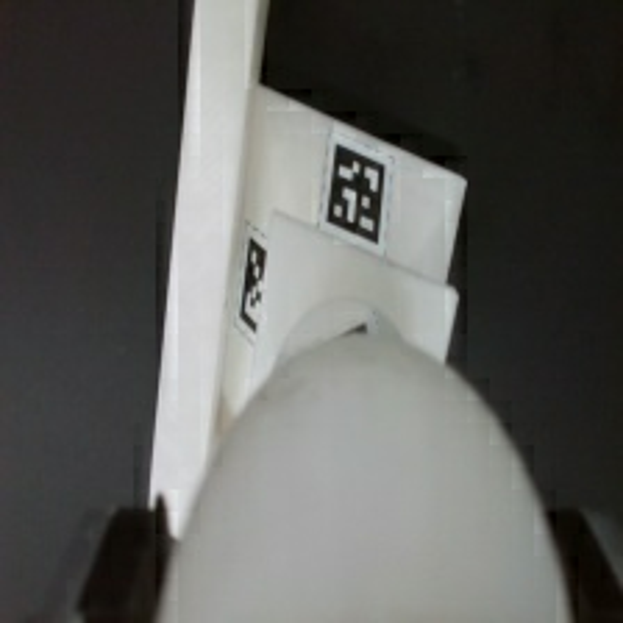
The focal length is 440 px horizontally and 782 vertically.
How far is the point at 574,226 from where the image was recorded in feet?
0.611

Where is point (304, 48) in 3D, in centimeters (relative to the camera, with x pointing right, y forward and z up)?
(-0.5, 17.5, 5.8)

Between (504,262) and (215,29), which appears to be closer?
(215,29)

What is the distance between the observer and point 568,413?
0.656 ft

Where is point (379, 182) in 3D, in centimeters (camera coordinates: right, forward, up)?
(2.5, 17.0, 2.7)

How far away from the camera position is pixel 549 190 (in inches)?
7.24

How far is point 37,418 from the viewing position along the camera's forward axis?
20.2 cm

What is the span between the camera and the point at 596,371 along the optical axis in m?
0.197

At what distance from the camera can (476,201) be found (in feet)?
0.606

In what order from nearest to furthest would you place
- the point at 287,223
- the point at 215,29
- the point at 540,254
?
1. the point at 287,223
2. the point at 215,29
3. the point at 540,254

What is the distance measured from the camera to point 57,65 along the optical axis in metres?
0.177

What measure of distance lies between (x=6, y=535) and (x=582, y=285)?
0.899 feet

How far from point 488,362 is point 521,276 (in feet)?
0.083

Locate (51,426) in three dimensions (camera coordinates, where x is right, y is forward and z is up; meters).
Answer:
(-0.122, 0.203, -0.031)

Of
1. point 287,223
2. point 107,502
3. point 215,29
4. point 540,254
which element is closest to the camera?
point 287,223

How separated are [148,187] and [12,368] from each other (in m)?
0.081

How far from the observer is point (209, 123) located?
5.92 inches

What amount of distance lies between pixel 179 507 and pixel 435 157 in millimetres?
132

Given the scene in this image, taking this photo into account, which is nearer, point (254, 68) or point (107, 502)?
point (254, 68)

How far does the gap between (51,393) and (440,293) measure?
0.572 feet

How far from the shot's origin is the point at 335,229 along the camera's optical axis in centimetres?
16.3

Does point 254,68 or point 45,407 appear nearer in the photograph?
point 254,68

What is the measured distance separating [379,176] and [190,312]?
0.077 metres
